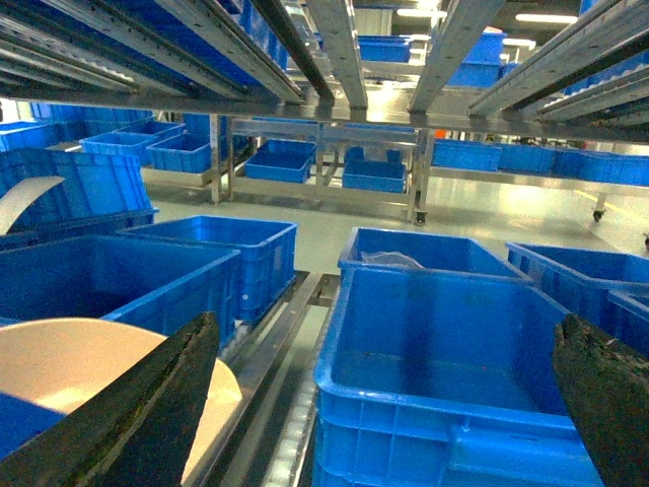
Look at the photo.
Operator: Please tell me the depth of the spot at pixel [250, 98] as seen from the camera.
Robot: about 108.5 cm
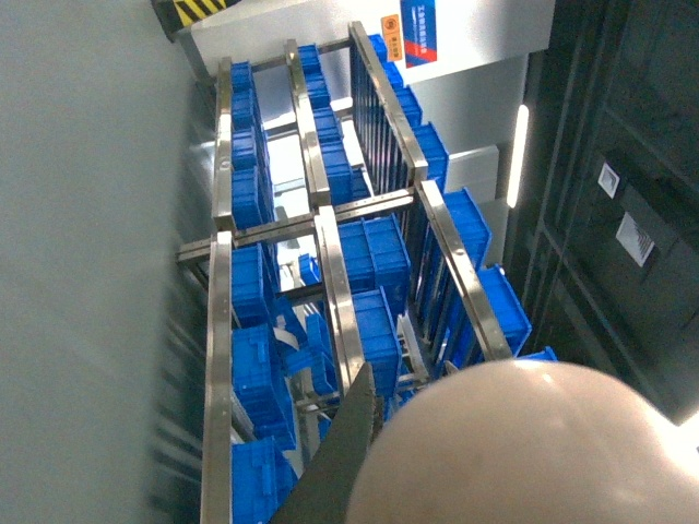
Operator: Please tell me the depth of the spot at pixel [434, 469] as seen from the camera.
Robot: about 7.1 cm
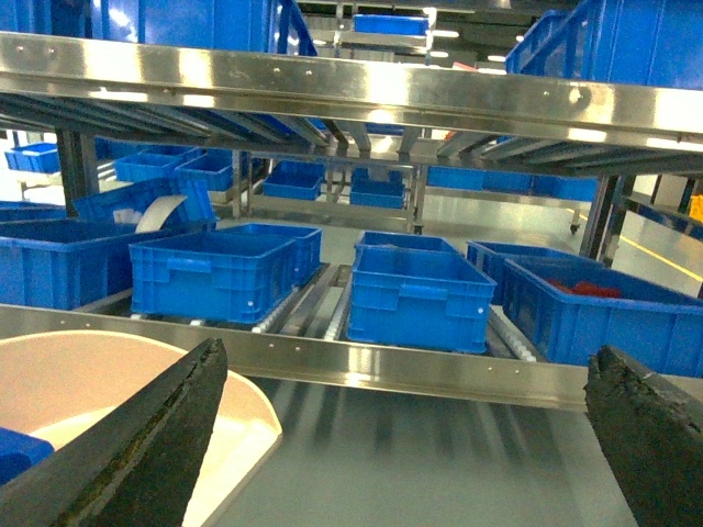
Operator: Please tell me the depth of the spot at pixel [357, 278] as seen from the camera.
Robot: about 96.1 cm
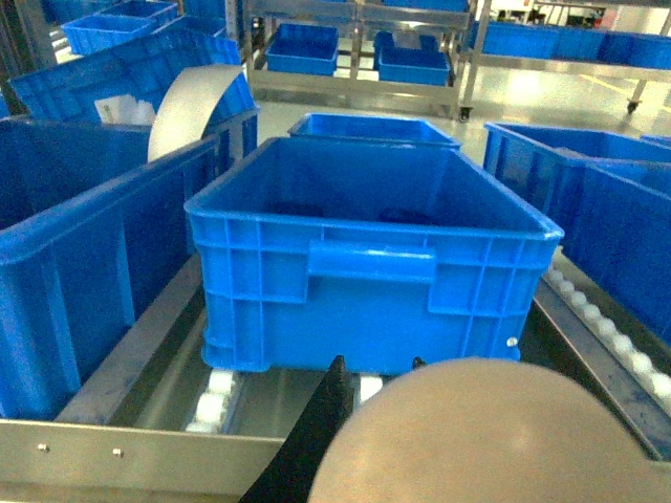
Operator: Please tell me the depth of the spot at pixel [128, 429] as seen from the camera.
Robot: about 31.4 cm
